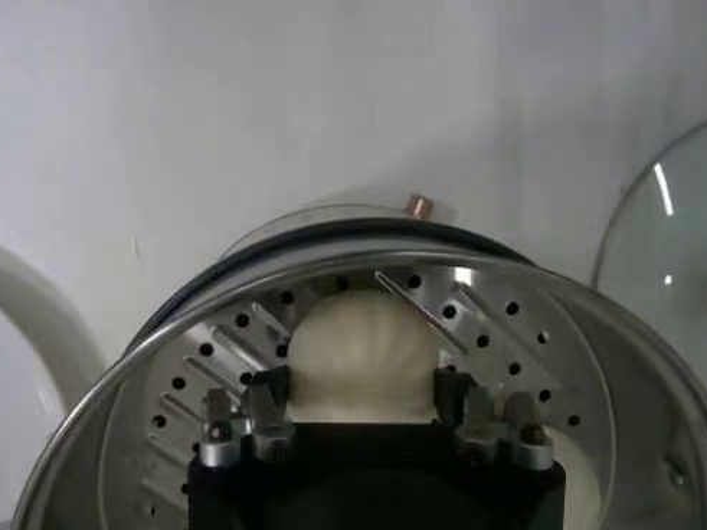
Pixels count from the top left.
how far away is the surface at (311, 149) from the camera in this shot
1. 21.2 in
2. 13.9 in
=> 2
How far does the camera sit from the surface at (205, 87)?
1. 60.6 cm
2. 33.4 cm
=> 2
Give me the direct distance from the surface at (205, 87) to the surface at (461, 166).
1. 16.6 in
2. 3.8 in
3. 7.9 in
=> 3
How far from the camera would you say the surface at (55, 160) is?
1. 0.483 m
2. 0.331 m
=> 2
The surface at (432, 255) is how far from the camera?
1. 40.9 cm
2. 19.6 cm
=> 2
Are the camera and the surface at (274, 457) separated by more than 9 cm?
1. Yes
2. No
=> 1
